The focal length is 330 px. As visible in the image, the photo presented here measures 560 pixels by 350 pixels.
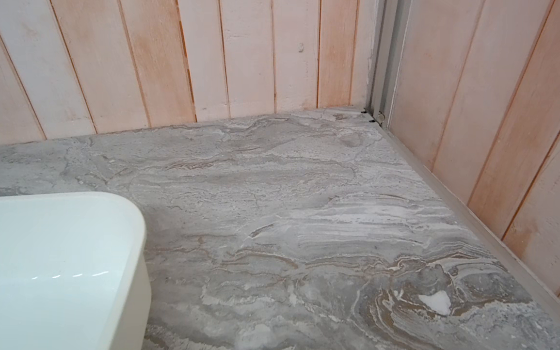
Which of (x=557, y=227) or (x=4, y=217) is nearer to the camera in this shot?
(x=4, y=217)

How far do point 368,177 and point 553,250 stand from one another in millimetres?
173

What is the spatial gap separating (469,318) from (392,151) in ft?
0.684

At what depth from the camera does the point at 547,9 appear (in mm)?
263

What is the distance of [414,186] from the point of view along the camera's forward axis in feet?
1.085

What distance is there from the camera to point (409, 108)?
46.4 centimetres

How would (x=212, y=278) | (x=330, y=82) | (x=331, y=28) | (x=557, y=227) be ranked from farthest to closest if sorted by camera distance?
(x=330, y=82) > (x=331, y=28) > (x=557, y=227) > (x=212, y=278)

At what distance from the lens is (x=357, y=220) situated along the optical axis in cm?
29.1

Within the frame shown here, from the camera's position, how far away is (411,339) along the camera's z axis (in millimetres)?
204

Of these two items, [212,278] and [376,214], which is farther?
[376,214]

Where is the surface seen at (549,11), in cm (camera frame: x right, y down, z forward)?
(21.9, -12.3, 26.2)

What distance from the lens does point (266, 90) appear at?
48.8cm

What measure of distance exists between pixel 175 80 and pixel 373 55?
28.6cm

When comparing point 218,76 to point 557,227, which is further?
point 218,76

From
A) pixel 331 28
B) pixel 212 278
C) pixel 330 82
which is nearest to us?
pixel 212 278

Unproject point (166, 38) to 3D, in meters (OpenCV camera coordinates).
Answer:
(-0.144, -0.163, 0.431)

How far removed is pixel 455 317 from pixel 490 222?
6.81 inches

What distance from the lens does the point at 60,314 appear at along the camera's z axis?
0.217m

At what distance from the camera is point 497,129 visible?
322mm

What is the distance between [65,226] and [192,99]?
0.283 m

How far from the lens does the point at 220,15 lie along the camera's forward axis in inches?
16.90

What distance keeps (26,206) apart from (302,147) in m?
0.266

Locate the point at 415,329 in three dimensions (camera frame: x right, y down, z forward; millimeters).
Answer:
(90, 97, 209)
